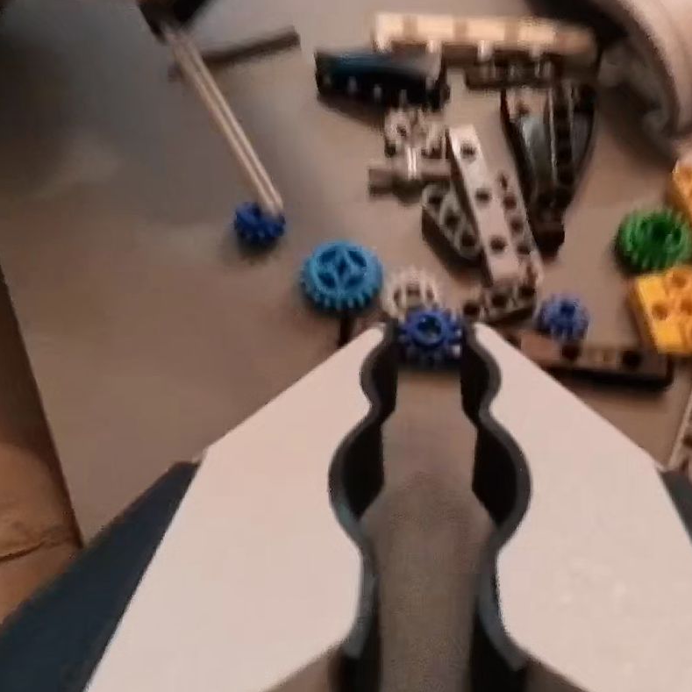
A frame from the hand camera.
The estimated depth of the grey table @ (120, 296) from the camera is 20.0 cm.
In this photo, of the green gear @ (648, 237) and point (404, 105), the more distant one is point (404, 105).
The segment joining the small dark blue gear @ (428, 333) and the green gear @ (648, 237) has a length of 6.8 cm.
The range from the camera to the small dark blue gear @ (428, 333) is 18.4 cm.
Of point (337, 67) and point (125, 557), the one farther from the camera is point (337, 67).
The distance between the lens and point (683, 604) is 6.9 cm.
In the real scene, point (125, 557) and the grey table @ (120, 296) are separated by 12.8 cm, point to point.
